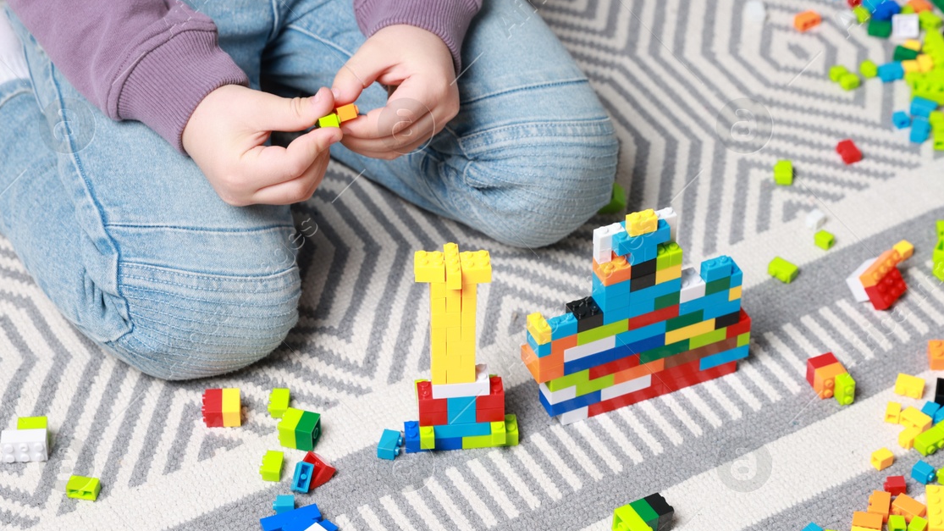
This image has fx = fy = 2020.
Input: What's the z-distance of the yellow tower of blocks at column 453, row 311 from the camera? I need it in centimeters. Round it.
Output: It's roughly 107 cm from the lens.
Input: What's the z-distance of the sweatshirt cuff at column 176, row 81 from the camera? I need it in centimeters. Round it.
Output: It's roughly 110 cm from the lens.
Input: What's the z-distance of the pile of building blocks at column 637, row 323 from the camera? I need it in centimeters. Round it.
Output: It's roughly 111 cm from the lens.
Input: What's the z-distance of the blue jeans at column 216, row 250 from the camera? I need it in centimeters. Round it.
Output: It's roughly 113 cm from the lens.
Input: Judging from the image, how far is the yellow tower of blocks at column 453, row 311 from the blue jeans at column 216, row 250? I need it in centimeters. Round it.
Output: It's about 15 cm.
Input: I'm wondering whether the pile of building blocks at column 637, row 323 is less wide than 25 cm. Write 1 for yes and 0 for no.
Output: 1
